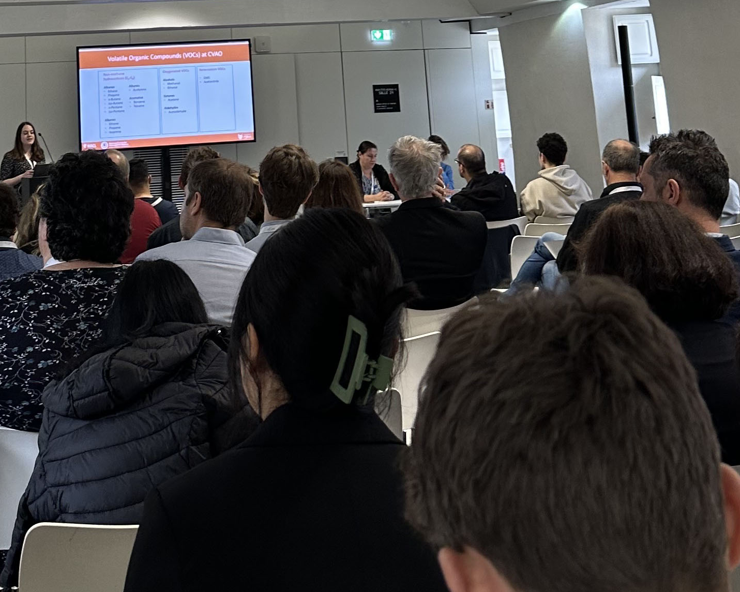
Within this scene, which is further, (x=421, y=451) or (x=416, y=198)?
(x=416, y=198)

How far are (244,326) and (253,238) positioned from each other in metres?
3.55

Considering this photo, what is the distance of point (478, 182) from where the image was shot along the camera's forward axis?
7.17 metres

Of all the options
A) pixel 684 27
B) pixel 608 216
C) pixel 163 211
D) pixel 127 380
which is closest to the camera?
pixel 127 380

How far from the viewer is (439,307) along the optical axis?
16.1 ft

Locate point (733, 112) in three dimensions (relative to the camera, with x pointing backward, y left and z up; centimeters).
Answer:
(-1039, -343, 178)

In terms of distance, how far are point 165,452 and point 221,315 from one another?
4.15 feet

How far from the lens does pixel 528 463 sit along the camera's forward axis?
0.62 meters

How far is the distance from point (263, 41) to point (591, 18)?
377 centimetres

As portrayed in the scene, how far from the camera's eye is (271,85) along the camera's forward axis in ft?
40.8

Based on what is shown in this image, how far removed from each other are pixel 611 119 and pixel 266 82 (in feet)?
13.1

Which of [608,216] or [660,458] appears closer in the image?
[660,458]

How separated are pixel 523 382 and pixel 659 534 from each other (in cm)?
11

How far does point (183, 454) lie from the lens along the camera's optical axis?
1.77 meters

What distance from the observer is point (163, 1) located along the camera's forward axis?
33.0ft

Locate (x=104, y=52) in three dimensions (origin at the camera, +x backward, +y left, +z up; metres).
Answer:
(-11.19, 2.97, 2.74)

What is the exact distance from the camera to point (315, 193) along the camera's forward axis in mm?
4320

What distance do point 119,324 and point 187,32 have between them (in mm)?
10204

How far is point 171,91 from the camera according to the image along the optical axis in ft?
37.1

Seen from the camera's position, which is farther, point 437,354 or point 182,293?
point 182,293

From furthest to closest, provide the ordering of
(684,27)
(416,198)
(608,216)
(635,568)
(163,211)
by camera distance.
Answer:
(684,27)
(163,211)
(416,198)
(608,216)
(635,568)

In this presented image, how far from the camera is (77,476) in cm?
179

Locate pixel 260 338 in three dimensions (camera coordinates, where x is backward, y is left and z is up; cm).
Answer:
(-134, 14, -5)
